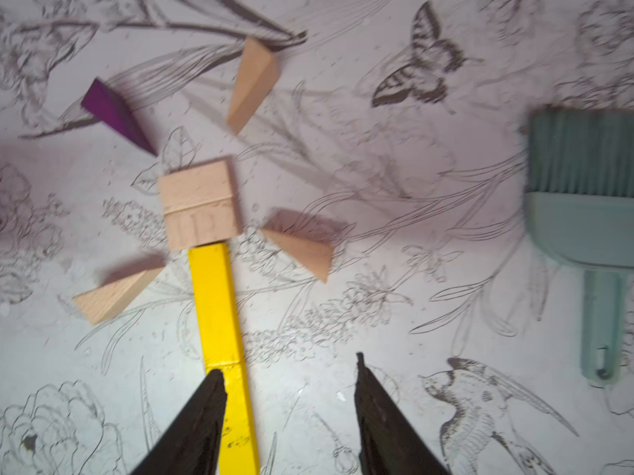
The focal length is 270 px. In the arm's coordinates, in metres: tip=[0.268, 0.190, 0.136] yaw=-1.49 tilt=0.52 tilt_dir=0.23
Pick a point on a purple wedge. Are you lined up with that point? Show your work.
Purple wedge: at (118, 114)
Going straight down, the gripper lands at: (304, 305)
Offset right in the picture ~ -0.144 m
Offset up in the picture ~ 0.141 m
Picture right, in the arm's axes = (cos(yaw), sin(yaw)) = (cos(-1.49), sin(-1.49)) = (0.081, -0.997)
Picture up, in the arm's axes = (-sin(yaw), cos(yaw)) = (0.997, 0.081)
Move = offset right * picture right + offset up * picture up = -0.144 * (0.081, -0.997) + 0.141 * (0.997, 0.081) = (0.129, 0.155) m
Target = tip + move = (0.268, 0.190) + (0.129, 0.155) = (0.397, 0.345) m
Length of the move = sqrt(0.129**2 + 0.155**2) = 0.202 m
Lined up (within 0.02 m)? 0.202 >= 0.02, so no
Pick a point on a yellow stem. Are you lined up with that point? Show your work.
Yellow stem: at (218, 304)
Going straight down, the gripper lands at: (304, 305)
Offset right in the picture ~ -0.069 m
Offset up in the picture ~ 0.002 m
Picture right, in the arm's axes = (cos(yaw), sin(yaw)) = (cos(-1.49), sin(-1.49)) = (0.081, -0.997)
Picture up, in the arm's axes = (-sin(yaw), cos(yaw)) = (0.997, 0.081)
Move = offset right * picture right + offset up * picture up = -0.069 * (0.081, -0.997) + 0.002 * (0.997, 0.081) = (-0.004, 0.069) m
Target = tip + move = (0.268, 0.190) + (-0.004, 0.069) = (0.264, 0.259) m
Length of the move = sqrt((-0.004)**2 + 0.069**2) = 0.069 m
Lined up (within 0.02 m)? 0.069 >= 0.02, so no
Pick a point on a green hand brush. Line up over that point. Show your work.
Green hand brush: at (599, 196)
Going straight down, the gripper lands at: (304, 305)
Offset right in the picture ~ 0.223 m
Offset up in the picture ~ 0.082 m
Picture right, in the arm's axes = (cos(yaw), sin(yaw)) = (cos(-1.49), sin(-1.49)) = (0.081, -0.997)
Picture up, in the arm's axes = (-sin(yaw), cos(yaw)) = (0.997, 0.081)
Move = offset right * picture right + offset up * picture up = 0.223 * (0.081, -0.997) + 0.082 * (0.997, 0.081) = (0.100, -0.216) m
Target = tip + move = (0.268, 0.190) + (0.100, -0.216) = (0.368, -0.026) m
Length of the move = sqrt(0.100**2 + (-0.216)**2) = 0.238 m
Lined up before moving (within 0.02 m)? 0.238 >= 0.02, so no
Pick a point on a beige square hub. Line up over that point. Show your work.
Beige square hub: at (199, 202)
Going straight down, the gripper lands at: (304, 305)
Offset right in the picture ~ -0.085 m
Offset up in the picture ~ 0.079 m
Picture right, in the arm's axes = (cos(yaw), sin(yaw)) = (cos(-1.49), sin(-1.49)) = (0.081, -0.997)
Picture up, in the arm's axes = (-sin(yaw), cos(yaw)) = (0.997, 0.081)
Move = offset right * picture right + offset up * picture up = -0.085 * (0.081, -0.997) + 0.079 * (0.997, 0.081) = (0.072, 0.091) m
Target = tip + move = (0.268, 0.190) + (0.072, 0.091) = (0.340, 0.281) m
Length of the move = sqrt(0.072**2 + 0.091**2) = 0.116 m
Lined up before moving (within 0.02 m)? 0.116 >= 0.02, so no
